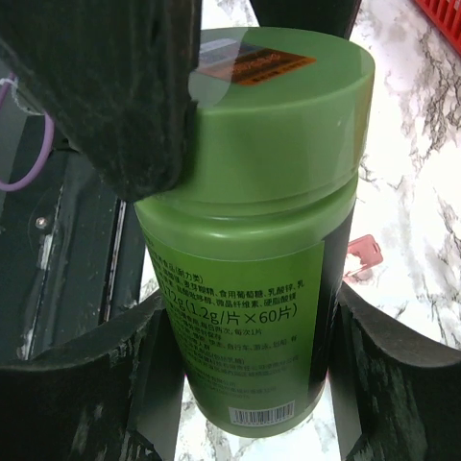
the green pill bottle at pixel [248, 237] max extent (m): 0.112
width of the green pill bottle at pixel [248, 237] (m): 0.046
